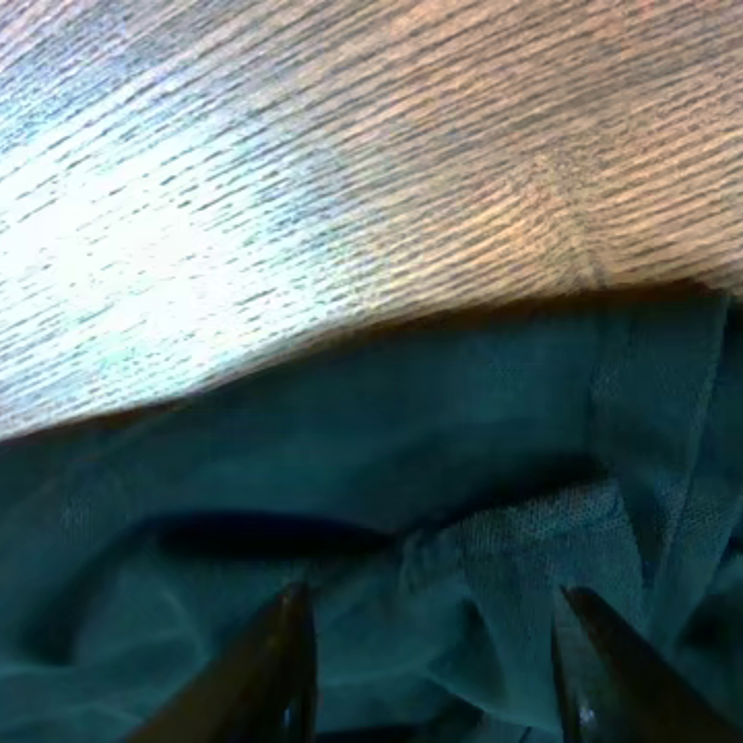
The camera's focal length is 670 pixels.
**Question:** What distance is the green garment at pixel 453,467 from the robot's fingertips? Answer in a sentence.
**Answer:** The green garment at pixel 453,467 sits 5.6 cm from the gripper's fingertips.

